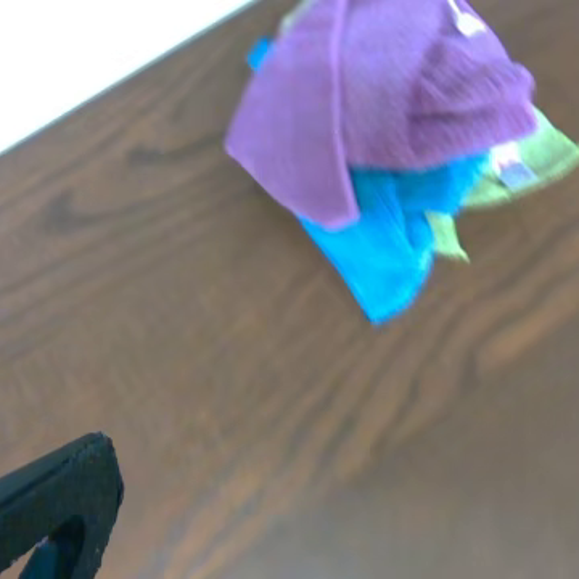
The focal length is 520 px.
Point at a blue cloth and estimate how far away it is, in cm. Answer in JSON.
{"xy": [378, 251], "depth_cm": 32.5}
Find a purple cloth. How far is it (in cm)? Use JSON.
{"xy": [381, 94], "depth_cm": 31.1}
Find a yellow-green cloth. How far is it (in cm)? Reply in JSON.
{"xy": [554, 155], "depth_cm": 35.4}
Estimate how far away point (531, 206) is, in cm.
35.5
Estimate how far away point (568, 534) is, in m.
0.300
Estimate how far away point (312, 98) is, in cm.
32.4
